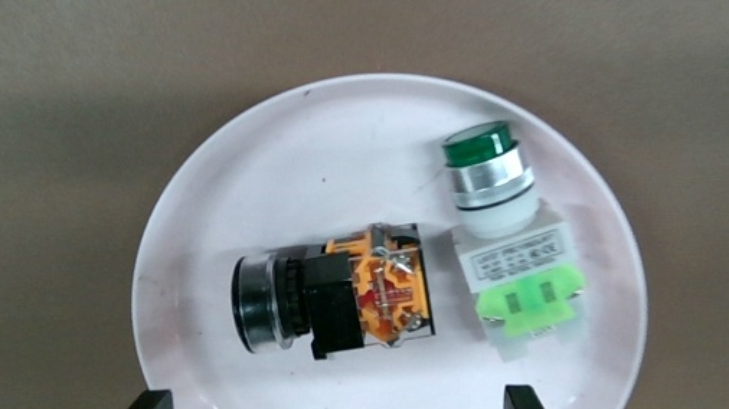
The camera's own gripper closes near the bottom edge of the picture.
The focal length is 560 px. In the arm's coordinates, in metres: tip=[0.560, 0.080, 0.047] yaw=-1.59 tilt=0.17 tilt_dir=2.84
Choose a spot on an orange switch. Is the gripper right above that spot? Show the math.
Orange switch: at (345, 298)
Going straight down, the gripper lands at: (351, 350)
Error right in the picture ≈ -0.001 m
Error up in the picture ≈ 0.019 m
Picture right, in the arm's axes = (cos(yaw), sin(yaw)) = (cos(-1.59), sin(-1.59)) = (-0.019, -1.000)
Picture up, in the arm's axes = (-sin(yaw), cos(yaw)) = (1.000, -0.019)
Move = error right · picture right + error up · picture up = -0.001 · (-0.019, -1.000) + 0.019 · (1.000, -0.019) = (0.019, 0.001) m
New position = tip + move = (0.560, 0.080) + (0.019, 0.001) = (0.579, 0.081) m
Length of the move = √(0.019² + 0.001²) = 0.019 m
Lined up (within 0.02 m)? 0.019 < 0.02, so yes
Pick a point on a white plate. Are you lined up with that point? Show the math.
White plate: at (273, 153)
Going straight down, the gripper lands at: (351, 350)
Error right in the picture ≈ -0.028 m
Error up in the picture ≈ 0.063 m
Picture right, in the arm's axes = (cos(yaw), sin(yaw)) = (cos(-1.59), sin(-1.59)) = (-0.019, -1.000)
Picture up, in the arm's axes = (-sin(yaw), cos(yaw)) = (1.000, -0.019)
Move = error right · picture right + error up · picture up = -0.028 · (-0.019, -1.000) + 0.063 · (1.000, -0.019) = (0.064, 0.027) m
New position = tip + move = (0.560, 0.080) + (0.064, 0.027) = (0.624, 0.107) m
Length of the move = √(0.064² + 0.027²) = 0.069 m
Lined up (within 0.02 m)? 0.069 ≥ 0.02, so no
